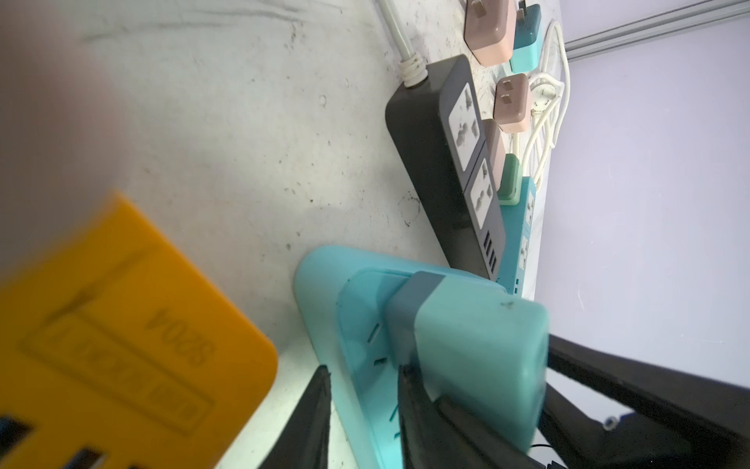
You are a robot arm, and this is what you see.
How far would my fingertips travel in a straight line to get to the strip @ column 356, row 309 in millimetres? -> about 26 millimetres
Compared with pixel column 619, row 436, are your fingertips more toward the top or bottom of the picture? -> top
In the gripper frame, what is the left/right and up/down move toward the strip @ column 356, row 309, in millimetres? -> 4 millimetres to the left and 24 millimetres up
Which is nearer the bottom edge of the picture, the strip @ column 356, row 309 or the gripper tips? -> the gripper tips
